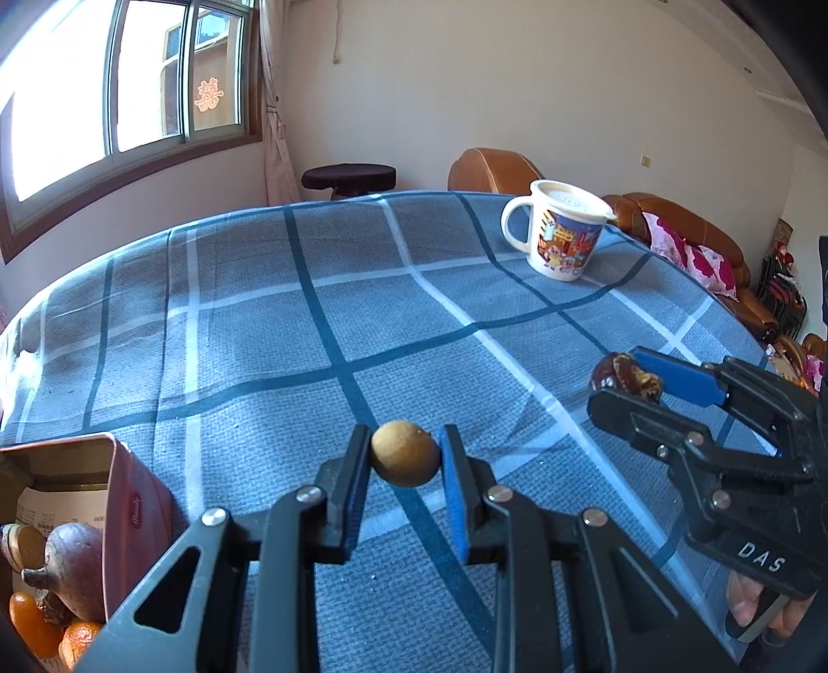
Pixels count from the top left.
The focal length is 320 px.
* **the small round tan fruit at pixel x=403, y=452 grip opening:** 0.026 m.
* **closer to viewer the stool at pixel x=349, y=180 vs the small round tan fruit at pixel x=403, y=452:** The small round tan fruit.
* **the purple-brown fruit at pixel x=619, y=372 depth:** 0.112 m.
